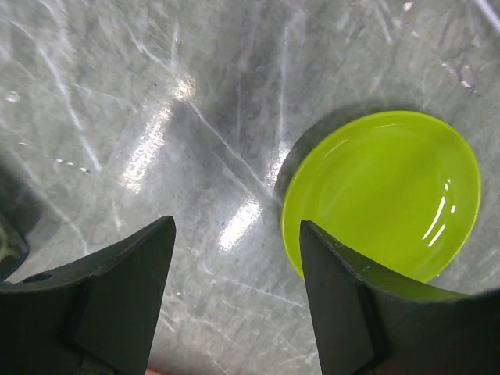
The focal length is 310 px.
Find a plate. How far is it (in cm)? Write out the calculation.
Location: (389, 183)
Opposite edges: (287, 191), (480, 199)
Size in the image = √((480 - 287)² + (199 - 191)²) = 193 px
True size ≈ 15.0 cm
Depth = focal length · true size / size in the image = 310 · 15.0 / 193 = 24.1 cm
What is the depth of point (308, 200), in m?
0.227
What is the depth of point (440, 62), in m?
0.208
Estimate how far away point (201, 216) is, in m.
0.229
